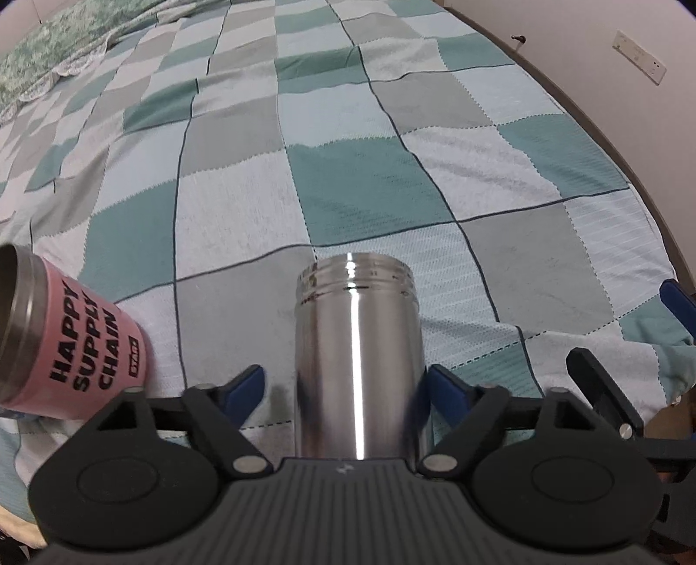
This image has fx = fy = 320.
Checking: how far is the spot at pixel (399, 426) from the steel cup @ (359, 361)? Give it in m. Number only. 0.029
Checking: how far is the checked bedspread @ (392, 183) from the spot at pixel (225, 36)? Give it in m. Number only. 0.422
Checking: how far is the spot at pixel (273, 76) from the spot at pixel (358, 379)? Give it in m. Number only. 0.334
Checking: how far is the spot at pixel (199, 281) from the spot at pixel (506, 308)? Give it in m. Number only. 0.192
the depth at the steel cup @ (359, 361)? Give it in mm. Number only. 119
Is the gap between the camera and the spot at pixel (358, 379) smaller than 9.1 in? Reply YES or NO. YES
